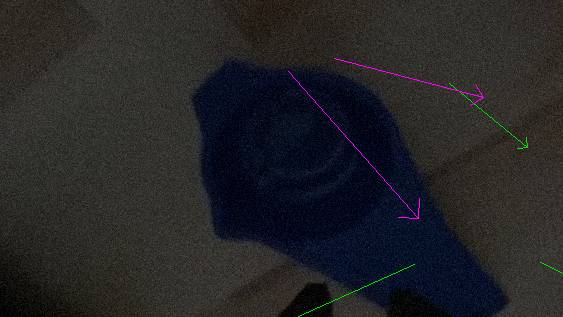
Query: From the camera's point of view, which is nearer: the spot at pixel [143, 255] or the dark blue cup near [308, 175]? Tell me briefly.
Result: It's the dark blue cup near [308, 175].
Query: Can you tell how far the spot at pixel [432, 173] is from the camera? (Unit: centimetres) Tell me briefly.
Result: Roughly 18.1 cm from the viewpoint.
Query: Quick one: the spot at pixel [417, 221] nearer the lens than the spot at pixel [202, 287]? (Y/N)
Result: Y
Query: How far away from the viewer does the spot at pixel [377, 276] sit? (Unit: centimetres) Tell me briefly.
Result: It's about 17.4 cm away.
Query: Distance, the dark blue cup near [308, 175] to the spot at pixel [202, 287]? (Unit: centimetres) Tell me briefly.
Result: Just about 6.2 cm.
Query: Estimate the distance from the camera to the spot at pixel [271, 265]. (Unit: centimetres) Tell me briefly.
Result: Close to 19.6 cm.
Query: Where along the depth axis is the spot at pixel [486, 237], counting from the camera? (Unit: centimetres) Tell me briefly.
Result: Roughly 19.2 cm.
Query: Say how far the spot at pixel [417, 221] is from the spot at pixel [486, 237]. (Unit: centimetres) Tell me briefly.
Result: About 4.1 cm.
